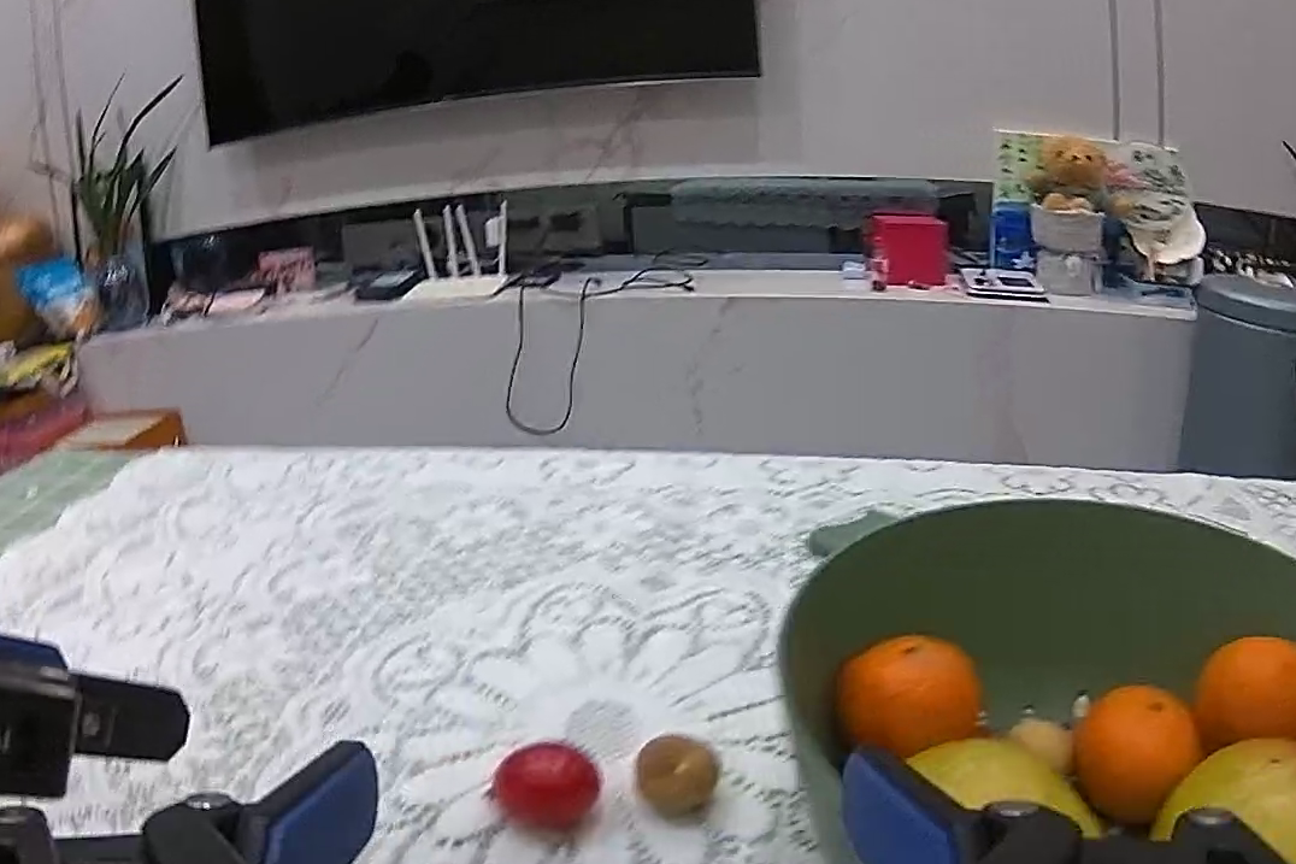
Would the left-right distance between the small red fruit near (542, 783) and the larger yellow-orange fruit near (911, 691) start shrinking if the small red fruit near (542, 783) rolled toward the left of the picture?
No
Putting the small red fruit near (542, 783) into the spot the larger yellow-orange fruit near (911, 691) currently occupies means moving it which way in the image, left or right?
Right
For a narrow frame that holds only half the photo, right or left, which half should go in so the part of the bowl near (1064, 598) is included?
Right
